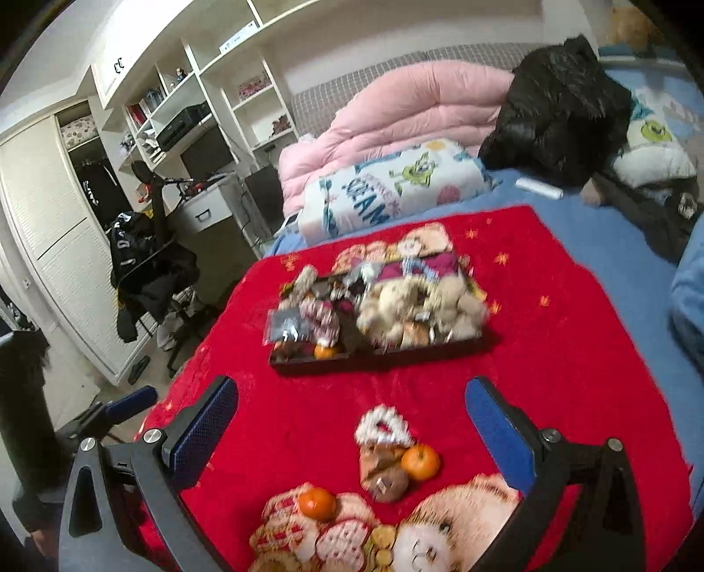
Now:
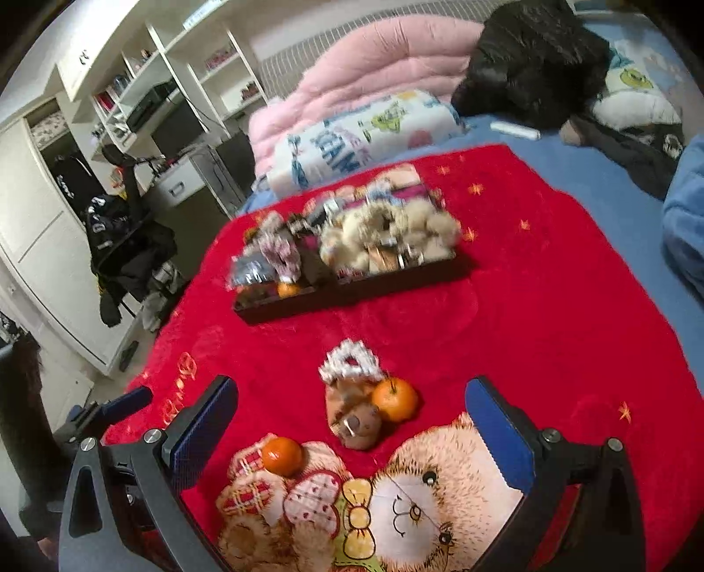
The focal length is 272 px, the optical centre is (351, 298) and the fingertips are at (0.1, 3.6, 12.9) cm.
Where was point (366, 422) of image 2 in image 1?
[396, 483]
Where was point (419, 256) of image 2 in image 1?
[449, 332]
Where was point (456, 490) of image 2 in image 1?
[467, 537]
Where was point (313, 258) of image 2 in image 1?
[350, 326]
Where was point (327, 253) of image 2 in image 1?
[364, 324]
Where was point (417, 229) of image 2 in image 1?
[449, 307]
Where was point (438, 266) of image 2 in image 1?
[465, 343]
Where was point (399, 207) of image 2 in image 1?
[434, 284]
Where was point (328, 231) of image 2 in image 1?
[365, 302]
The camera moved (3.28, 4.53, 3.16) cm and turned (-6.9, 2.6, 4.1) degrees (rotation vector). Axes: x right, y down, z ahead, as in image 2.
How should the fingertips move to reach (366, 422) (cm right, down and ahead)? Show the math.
In image 1: (396, 483)
Lens distortion: too large to triangulate
Estimated depth ≈ 20.0 cm
Right of the camera ≈ 1.2 cm
Down from the camera ≈ 9.9 cm
From the fingertips = (right, down, depth) − fingertips = (1.2, 9.9, 20.0) − (0.1, 3.6, 12.9) = (1.1, 6.3, 7.1) cm
Would closing now pinch that exact spot? no
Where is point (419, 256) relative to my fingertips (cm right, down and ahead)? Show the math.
In image 1: (449, 332)
Lens distortion: too large to triangulate
Estimated depth ≈ 32.1 cm
Right of the camera ≈ 8.4 cm
Down from the camera ≈ -5.1 cm
From the fingertips = (right, down, depth) − fingertips = (8.4, -5.1, 32.1) − (0.1, 3.6, 12.9) = (8.3, -8.7, 19.2) cm
Would closing now pinch that exact spot? no
